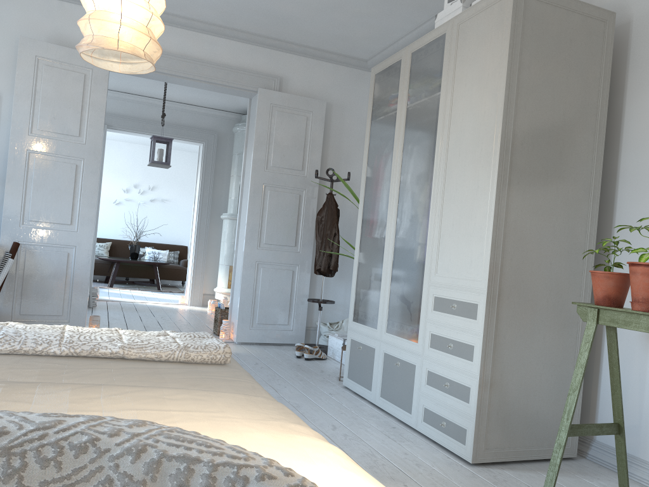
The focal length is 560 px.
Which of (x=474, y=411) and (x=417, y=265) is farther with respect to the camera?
(x=417, y=265)

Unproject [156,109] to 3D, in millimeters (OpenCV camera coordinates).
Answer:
(-2320, -1998, 7778)

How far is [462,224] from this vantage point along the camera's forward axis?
2.72 m

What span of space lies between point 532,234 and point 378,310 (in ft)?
11.3

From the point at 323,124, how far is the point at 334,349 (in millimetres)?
2126

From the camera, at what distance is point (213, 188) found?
8.10m

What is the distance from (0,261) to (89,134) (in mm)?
1214

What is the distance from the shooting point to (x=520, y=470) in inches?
98.6

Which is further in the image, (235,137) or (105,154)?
(105,154)

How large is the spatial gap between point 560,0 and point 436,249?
1.29m

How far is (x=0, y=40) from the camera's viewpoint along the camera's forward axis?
14.5ft

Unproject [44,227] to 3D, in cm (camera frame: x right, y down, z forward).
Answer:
(-222, -21, 447)

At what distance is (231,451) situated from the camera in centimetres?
38

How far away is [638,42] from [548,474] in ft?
6.82

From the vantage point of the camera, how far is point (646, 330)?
2026 mm

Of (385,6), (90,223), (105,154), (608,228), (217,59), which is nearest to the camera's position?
(608,228)

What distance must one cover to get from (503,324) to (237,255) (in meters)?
3.31

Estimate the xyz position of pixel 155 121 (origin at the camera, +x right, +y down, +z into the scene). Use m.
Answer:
(-2.34, -1.83, 7.77)

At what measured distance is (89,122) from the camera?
460 centimetres

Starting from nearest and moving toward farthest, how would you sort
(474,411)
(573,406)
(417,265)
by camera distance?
(573,406), (474,411), (417,265)

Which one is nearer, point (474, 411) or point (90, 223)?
point (474, 411)

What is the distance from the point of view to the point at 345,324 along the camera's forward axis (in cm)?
534

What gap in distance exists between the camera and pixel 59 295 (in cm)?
454
